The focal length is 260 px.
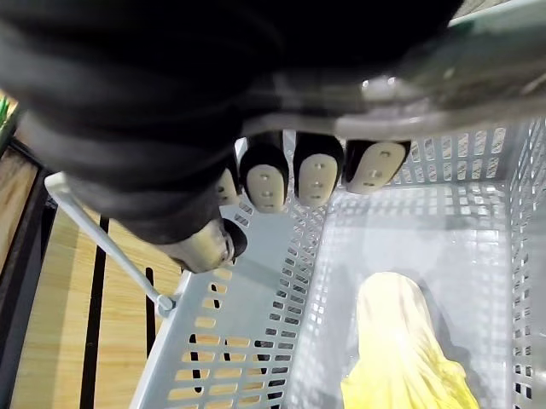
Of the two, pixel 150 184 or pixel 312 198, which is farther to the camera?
pixel 312 198

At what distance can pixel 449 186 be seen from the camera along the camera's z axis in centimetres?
30.8

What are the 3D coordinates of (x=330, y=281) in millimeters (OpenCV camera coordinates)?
(81, 85, 326)

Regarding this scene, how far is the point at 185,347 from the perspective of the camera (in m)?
0.19

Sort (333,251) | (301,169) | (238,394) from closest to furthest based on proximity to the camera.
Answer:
(301,169) < (238,394) < (333,251)

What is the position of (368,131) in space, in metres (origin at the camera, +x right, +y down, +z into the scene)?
(0.025, -0.021, 0.065)

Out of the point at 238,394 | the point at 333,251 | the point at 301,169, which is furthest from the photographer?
the point at 333,251

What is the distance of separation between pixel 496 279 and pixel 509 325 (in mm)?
43

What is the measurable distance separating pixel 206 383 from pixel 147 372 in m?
0.06

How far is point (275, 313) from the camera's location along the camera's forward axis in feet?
0.92

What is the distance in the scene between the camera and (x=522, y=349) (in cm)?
20.5

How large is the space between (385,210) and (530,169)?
14.1cm

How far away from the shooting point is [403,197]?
1.085 ft

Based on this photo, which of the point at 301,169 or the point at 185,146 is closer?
the point at 185,146

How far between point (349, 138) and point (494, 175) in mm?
312

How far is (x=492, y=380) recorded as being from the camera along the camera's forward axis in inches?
8.90

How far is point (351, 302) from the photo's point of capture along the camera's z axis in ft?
0.98

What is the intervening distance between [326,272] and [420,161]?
174 mm

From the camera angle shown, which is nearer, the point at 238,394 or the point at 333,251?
the point at 238,394

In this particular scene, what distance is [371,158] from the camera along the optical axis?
83 mm

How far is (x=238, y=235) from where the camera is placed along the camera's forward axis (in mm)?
112

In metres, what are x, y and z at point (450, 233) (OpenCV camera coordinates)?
(0.206, 0.021, 0.288)

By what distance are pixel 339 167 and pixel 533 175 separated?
0.24m
